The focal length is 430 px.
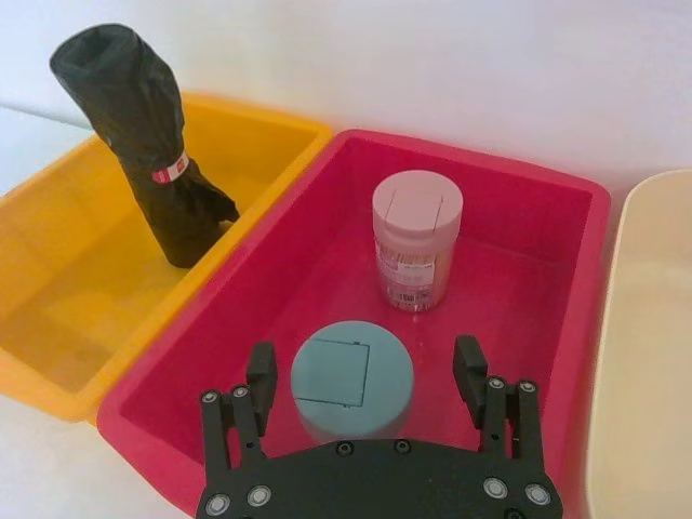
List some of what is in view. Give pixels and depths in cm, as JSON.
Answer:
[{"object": "grey-blue jar", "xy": [351, 378], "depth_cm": 16.6}]

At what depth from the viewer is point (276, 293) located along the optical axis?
0.901 ft

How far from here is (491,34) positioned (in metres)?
0.25

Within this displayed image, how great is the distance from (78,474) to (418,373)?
0.20 meters

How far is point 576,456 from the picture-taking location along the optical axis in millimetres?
152

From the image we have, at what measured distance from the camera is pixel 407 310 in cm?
27.9

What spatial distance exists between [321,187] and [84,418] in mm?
185

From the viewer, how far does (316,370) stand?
0.555 ft

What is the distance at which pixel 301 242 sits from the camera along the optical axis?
28.3 cm

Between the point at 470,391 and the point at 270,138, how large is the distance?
0.26 meters

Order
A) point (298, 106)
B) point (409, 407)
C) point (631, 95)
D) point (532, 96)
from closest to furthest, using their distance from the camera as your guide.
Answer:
point (409, 407) → point (631, 95) → point (532, 96) → point (298, 106)

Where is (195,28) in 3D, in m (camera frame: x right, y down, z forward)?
(-0.123, -0.186, 0.339)

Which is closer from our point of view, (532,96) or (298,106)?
(532,96)

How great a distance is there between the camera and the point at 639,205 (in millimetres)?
248

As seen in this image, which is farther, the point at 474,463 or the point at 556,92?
the point at 556,92

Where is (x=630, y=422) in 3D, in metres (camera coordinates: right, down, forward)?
(0.154, 0.089, 0.229)

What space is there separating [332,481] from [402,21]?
26.5 centimetres

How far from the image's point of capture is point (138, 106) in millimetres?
219
